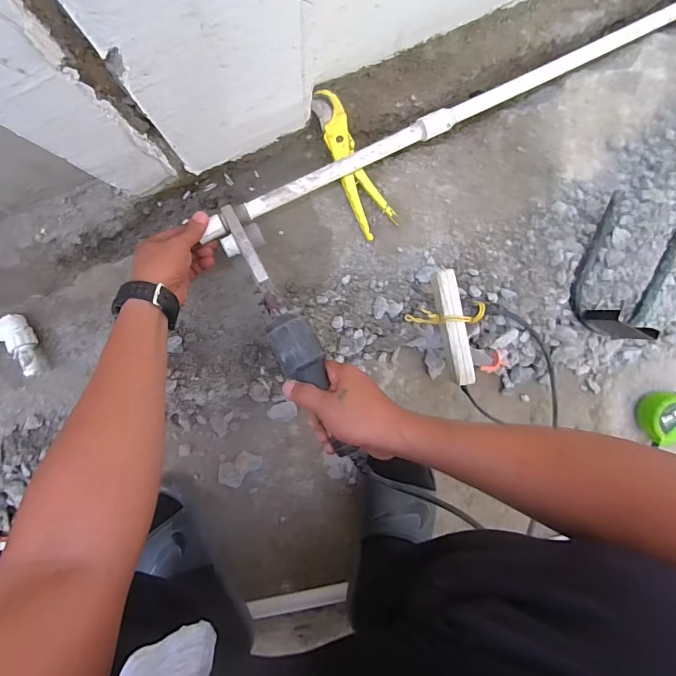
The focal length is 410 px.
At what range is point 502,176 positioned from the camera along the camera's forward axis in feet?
1.939

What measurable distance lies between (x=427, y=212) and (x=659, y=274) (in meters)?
0.300

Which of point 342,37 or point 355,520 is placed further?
point 355,520

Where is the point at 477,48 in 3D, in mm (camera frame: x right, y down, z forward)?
(188, -399, 557)

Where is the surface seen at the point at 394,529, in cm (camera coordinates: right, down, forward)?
(6.5, 23.5, 56.2)

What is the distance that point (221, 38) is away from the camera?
0.898 feet

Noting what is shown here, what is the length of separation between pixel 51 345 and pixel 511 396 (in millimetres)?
644

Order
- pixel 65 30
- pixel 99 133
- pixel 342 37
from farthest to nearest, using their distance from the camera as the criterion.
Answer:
1. pixel 342 37
2. pixel 99 133
3. pixel 65 30

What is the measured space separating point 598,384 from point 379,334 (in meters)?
0.312

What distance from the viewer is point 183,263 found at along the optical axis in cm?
43.9

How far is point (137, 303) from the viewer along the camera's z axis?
398 millimetres

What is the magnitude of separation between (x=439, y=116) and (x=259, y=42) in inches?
11.86

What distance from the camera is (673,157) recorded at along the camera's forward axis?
57.9 cm

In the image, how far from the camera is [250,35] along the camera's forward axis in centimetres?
28.3

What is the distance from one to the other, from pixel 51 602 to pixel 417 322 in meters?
0.467

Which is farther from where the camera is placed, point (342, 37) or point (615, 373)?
point (615, 373)

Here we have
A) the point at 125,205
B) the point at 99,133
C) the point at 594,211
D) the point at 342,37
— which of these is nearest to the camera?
the point at 99,133

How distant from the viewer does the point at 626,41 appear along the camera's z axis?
57.8 cm

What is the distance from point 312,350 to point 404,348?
0.193 m

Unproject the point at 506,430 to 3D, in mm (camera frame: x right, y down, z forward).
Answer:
(129, 69, 354)

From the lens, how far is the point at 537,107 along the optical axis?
0.586 m

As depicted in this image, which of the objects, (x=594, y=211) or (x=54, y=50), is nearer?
(x=54, y=50)

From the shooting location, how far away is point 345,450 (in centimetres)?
45.3
